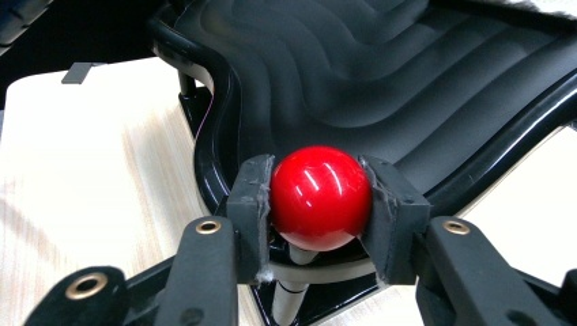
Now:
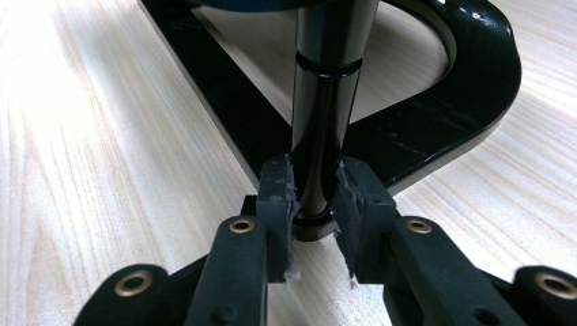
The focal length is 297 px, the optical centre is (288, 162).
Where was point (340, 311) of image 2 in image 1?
out of view
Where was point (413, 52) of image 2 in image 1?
hidden
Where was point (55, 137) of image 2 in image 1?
[115, 230]
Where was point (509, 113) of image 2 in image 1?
hidden
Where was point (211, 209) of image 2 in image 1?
hidden
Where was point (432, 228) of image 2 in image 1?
on the gripper
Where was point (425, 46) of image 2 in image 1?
hidden
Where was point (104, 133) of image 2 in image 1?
[149, 231]
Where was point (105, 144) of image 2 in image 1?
[150, 241]
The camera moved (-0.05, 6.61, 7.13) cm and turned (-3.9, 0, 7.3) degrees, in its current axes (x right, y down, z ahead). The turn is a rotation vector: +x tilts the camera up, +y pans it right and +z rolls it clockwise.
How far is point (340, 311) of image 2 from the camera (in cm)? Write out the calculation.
In image 1: out of view, so can't triangulate
Depth by eye ≈ 10.3 cm
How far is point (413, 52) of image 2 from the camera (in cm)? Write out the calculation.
In image 1: hidden, so can't triangulate
Depth by eye ≈ 21.2 cm
